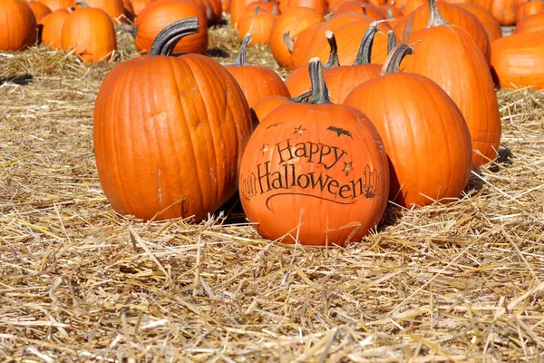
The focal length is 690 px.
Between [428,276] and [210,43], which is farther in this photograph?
[210,43]

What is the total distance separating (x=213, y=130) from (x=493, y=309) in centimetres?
154

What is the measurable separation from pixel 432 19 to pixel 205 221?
2140 mm

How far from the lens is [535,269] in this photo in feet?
9.05

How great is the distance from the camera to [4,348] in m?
2.21

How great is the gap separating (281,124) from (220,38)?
7746 mm

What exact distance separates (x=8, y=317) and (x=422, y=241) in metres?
1.76

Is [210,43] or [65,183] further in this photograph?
[210,43]

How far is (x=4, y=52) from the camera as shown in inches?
342

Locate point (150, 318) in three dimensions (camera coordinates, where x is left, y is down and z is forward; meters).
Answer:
(0.42, 0.48, 2.38)

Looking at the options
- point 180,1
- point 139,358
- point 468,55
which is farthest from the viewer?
point 180,1

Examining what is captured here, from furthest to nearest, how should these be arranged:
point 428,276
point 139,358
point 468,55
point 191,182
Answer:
point 468,55 > point 191,182 > point 428,276 > point 139,358

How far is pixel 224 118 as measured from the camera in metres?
3.33

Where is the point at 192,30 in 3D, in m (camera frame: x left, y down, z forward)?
(0.39, -0.75, 3.41)

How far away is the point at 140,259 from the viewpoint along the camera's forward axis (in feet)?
9.29

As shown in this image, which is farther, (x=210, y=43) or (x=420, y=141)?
(x=210, y=43)

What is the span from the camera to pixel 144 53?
30.1 feet

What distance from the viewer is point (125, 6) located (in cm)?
1201

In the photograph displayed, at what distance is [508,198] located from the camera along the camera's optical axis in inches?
145

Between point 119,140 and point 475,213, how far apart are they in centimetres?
176

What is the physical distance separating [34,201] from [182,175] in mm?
1009

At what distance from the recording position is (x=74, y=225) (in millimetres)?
3395

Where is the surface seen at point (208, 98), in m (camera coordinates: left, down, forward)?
(0.31, -0.40, 3.28)
